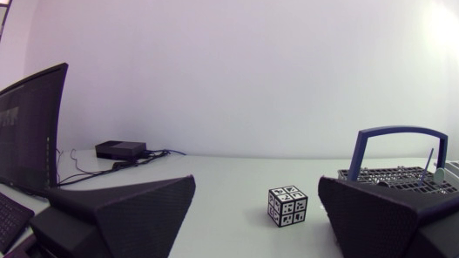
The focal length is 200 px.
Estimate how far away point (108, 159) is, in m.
0.680
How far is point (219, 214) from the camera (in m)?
0.401
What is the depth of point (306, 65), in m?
0.744
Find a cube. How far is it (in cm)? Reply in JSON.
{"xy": [287, 206], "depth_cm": 35.5}
